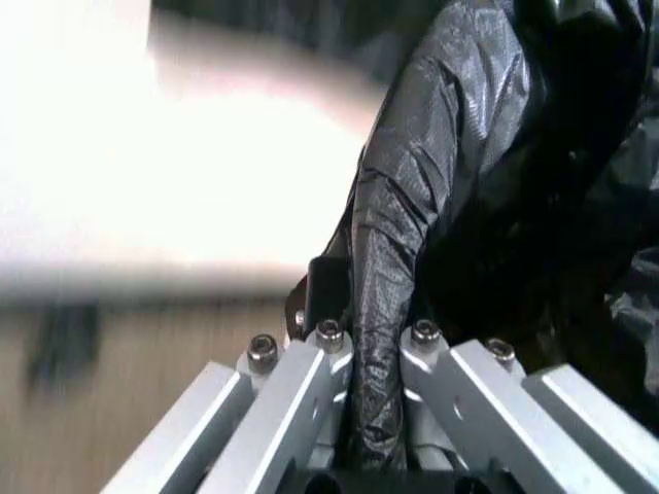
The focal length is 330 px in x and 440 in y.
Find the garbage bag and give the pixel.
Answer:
(453, 174)

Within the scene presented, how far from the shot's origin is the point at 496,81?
12.6cm

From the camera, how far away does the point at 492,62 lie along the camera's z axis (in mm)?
126

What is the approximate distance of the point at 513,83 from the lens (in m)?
0.130

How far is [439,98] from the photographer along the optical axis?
0.119 m

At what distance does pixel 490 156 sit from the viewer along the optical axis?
0.130 m

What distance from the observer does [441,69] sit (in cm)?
12.2
